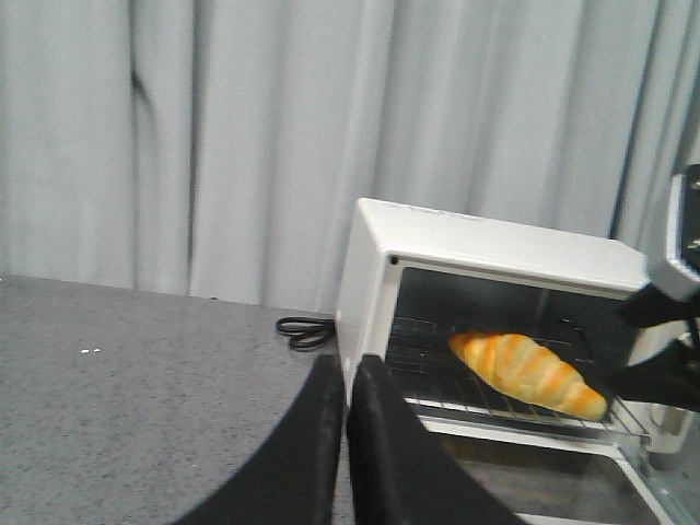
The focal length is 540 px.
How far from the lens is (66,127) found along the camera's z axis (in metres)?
0.699

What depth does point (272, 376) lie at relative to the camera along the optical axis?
61.8 cm

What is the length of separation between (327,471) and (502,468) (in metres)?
0.529

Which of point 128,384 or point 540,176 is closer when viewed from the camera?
point 128,384

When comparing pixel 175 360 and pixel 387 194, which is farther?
pixel 387 194

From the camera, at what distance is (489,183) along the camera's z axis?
800mm

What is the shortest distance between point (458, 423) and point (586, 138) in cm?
50.3

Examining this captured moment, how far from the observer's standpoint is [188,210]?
75.1 cm

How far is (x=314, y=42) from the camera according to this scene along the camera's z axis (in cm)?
70.7

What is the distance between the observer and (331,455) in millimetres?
75

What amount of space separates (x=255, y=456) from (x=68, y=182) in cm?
74.7

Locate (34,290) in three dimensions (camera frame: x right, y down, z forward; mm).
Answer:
(-412, 65, 710)

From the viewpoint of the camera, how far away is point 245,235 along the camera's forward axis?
2.502 ft

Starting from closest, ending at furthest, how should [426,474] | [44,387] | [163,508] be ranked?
[426,474] < [163,508] < [44,387]

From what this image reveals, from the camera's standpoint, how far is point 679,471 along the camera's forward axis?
1.943 feet

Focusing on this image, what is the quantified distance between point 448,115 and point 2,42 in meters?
0.576

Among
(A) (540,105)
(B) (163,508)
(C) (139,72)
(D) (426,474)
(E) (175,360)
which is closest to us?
(D) (426,474)

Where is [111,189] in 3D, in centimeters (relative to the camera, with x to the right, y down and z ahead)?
(-32.0, -6.8, 72.5)

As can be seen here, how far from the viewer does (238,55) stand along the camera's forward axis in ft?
2.269

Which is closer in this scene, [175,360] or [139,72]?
[175,360]

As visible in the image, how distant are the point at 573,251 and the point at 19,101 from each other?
2.295 ft

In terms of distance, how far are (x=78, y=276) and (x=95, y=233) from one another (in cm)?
6.9

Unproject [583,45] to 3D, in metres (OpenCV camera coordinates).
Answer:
(0.329, -0.276, 0.770)
